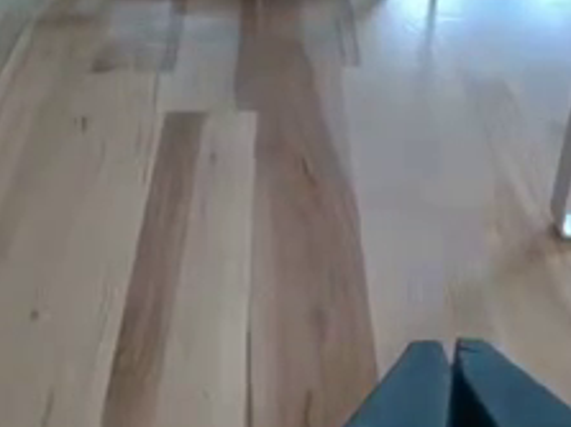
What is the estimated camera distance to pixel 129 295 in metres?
0.31

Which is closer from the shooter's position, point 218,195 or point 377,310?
point 377,310

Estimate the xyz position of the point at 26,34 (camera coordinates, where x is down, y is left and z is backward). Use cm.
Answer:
(-9.9, 14.1, -48.8)

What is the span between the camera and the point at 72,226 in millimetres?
347

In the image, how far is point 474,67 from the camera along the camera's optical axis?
455mm

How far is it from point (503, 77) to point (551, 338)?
19.7cm

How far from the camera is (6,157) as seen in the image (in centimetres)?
38.7

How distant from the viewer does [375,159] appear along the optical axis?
383 mm

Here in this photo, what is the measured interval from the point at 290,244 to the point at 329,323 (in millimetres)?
47

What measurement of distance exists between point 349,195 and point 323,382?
0.11 meters

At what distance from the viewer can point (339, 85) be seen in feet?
1.44

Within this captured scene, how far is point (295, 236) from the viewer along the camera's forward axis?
340mm

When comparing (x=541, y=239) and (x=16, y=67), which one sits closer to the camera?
(x=541, y=239)

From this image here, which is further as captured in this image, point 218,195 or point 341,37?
point 341,37

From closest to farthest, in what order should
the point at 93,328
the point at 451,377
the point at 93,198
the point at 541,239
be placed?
1. the point at 451,377
2. the point at 93,328
3. the point at 541,239
4. the point at 93,198

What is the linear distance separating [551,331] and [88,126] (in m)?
0.23

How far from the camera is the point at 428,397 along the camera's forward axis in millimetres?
85

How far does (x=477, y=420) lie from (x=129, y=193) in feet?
0.97

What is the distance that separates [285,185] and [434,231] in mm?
69

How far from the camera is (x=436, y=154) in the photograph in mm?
386

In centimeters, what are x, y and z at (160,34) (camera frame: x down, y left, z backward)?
(-10.0, 6.8, -48.6)

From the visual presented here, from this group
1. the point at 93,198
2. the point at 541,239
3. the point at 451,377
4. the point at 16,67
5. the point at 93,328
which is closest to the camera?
the point at 451,377

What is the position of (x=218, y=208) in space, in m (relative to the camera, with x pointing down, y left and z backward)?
(-0.002, 0.026, -0.355)
